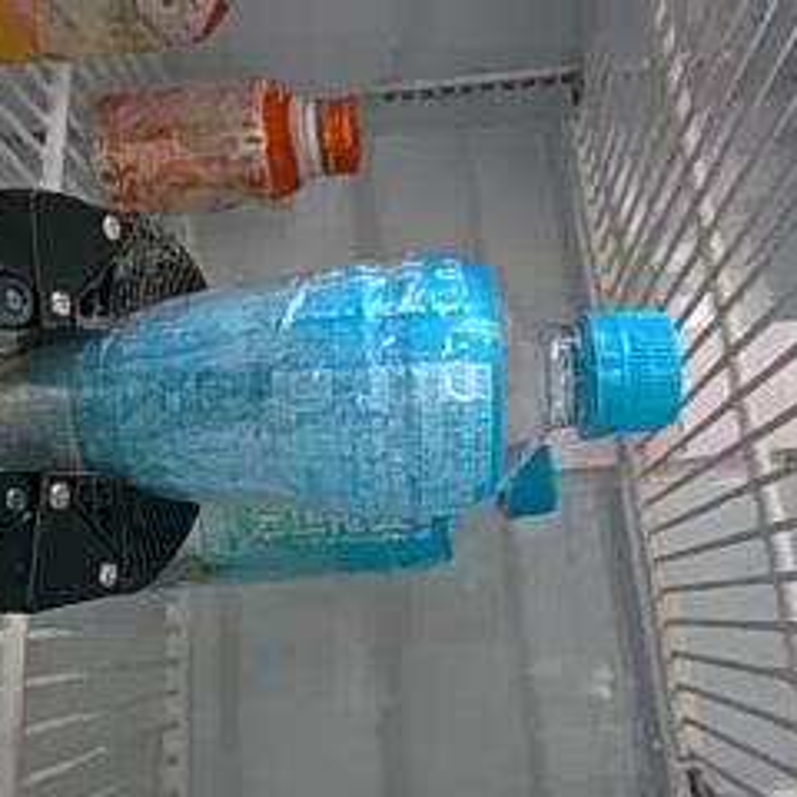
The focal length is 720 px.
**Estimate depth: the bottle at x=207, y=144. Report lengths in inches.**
13.6 in

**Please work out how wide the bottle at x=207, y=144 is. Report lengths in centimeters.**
6.0 cm

